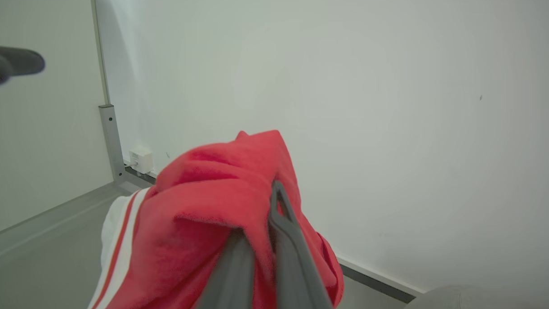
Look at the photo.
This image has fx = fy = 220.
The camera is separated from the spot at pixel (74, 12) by 24.2 inches.
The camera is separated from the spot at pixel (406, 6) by 17.9 inches.
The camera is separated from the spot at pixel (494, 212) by 19.0 inches.
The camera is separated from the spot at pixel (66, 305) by 18.9 inches.
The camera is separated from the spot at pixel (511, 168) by 17.6 inches.
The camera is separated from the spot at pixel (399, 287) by 24.7 inches.
